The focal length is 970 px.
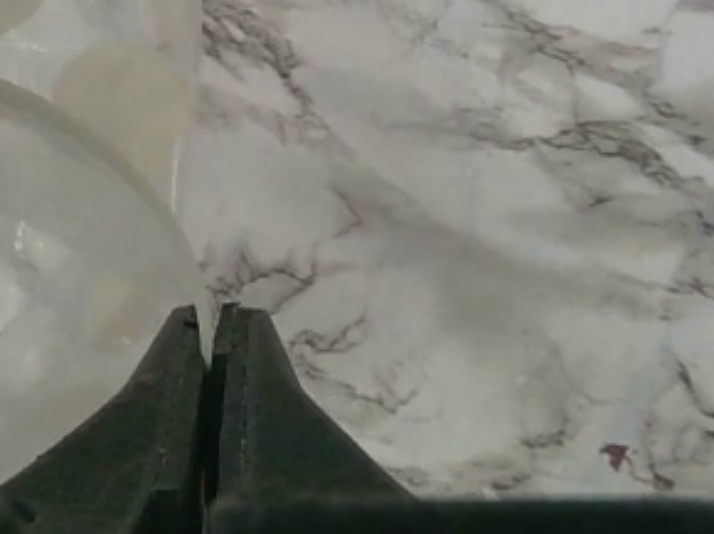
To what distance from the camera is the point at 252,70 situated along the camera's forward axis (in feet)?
1.183

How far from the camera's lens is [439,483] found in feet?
1.164

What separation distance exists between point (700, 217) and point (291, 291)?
14.4 cm

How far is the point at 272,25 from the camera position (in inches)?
14.07

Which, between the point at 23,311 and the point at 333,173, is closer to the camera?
the point at 23,311

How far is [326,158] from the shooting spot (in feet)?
1.169

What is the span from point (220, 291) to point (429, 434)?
9.4 centimetres

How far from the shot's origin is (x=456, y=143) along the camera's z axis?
344 millimetres

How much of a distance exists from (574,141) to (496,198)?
3.3 cm

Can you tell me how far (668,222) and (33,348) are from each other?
20.8 cm

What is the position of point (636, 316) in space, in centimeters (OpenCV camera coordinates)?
(9.3, 1.6, 33.4)

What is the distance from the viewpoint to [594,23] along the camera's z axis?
1.082ft

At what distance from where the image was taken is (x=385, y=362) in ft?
1.169

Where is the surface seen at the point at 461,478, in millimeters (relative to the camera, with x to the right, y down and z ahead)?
(36, 75, 352)

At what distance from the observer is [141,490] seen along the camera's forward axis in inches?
3.10

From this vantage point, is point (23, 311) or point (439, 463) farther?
point (439, 463)

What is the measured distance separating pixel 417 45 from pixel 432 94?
0.019 meters

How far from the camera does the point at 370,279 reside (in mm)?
355

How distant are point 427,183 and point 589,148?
57 millimetres

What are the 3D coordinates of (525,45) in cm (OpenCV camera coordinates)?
(5.8, -7.7, 33.6)
